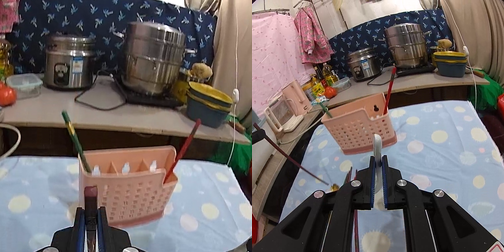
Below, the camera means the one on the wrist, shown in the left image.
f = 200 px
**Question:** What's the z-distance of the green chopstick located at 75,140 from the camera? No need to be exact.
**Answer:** Its depth is about 292 mm.

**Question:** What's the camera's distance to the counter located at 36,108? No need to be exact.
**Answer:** It's roughly 729 mm from the lens.

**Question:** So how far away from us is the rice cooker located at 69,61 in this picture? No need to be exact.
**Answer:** About 853 mm.

